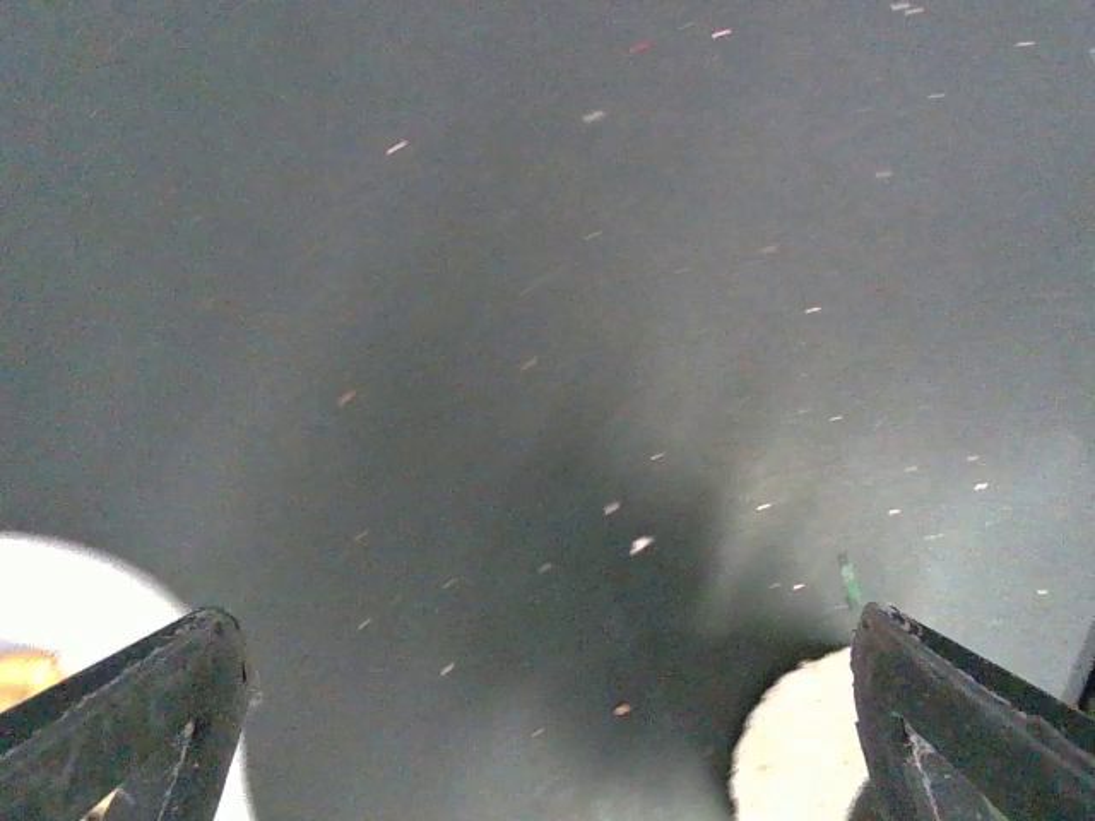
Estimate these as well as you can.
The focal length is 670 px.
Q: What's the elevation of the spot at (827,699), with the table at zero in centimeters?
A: 1.7 cm
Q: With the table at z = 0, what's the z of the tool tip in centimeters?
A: 13.3 cm
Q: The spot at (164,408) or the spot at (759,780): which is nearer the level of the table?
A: the spot at (164,408)
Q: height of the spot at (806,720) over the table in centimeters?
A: 2.1 cm
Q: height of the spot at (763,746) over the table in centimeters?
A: 1.9 cm
